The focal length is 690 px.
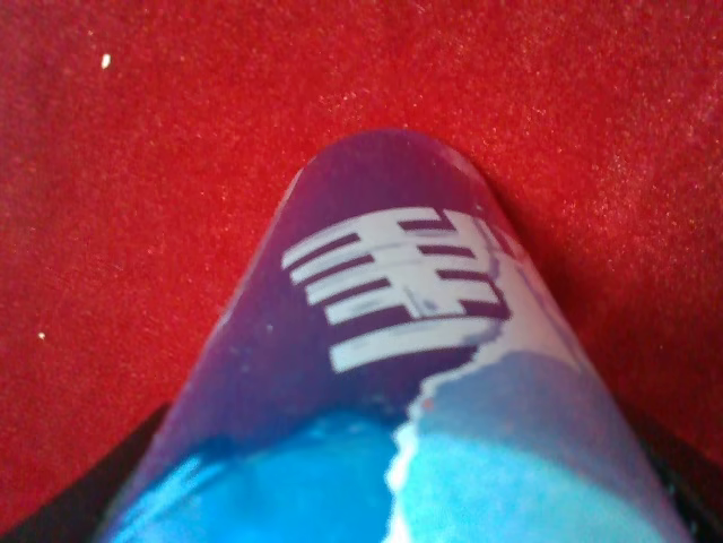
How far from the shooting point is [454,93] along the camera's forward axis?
0.19 meters

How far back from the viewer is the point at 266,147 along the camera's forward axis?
0.661ft

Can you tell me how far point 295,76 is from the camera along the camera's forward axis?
0.19 m

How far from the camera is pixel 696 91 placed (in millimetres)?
188

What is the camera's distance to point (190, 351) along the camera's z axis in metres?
0.23

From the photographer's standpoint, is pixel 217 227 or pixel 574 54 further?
pixel 217 227

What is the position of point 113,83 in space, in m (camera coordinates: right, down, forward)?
(-0.071, -0.053, 0.197)

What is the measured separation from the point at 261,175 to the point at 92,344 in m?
0.08

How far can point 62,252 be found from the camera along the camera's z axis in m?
0.22

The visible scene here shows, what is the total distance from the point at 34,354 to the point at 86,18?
0.367 ft

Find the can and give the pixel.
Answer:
[397,341]

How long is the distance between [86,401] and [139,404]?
0.061 ft

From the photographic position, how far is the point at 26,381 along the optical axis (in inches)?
9.40

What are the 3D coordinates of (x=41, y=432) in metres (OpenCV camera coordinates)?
(-0.115, 0.057, 0.247)

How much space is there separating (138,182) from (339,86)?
2.66 inches

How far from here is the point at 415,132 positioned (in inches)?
7.62

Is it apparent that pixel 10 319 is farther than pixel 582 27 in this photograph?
Yes

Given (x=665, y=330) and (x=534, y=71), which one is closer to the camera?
(x=534, y=71)
